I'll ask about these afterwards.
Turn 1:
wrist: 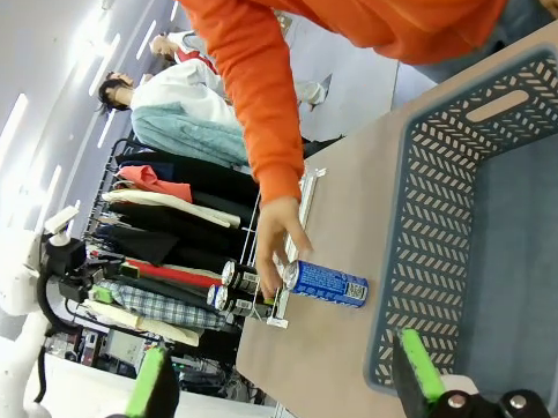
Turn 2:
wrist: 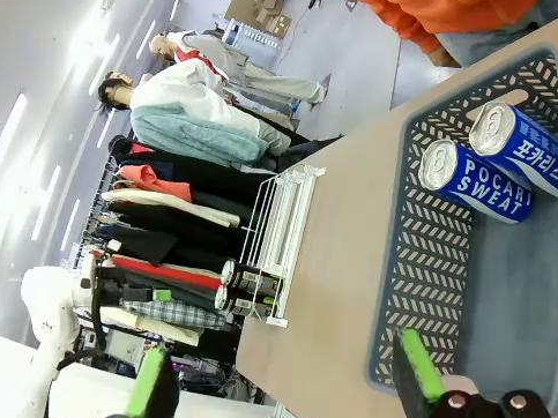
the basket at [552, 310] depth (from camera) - 34.5 cm
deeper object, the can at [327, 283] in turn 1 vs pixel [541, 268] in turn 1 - The can at [327, 283] in turn 1
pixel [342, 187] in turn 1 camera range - 92.0 cm
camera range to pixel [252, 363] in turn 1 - 111.2 cm
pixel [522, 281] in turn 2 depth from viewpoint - 39.4 cm
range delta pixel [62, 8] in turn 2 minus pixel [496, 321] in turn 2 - 261.9 cm
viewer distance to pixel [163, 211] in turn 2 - 148.6 cm
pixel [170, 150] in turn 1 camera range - 176.8 cm
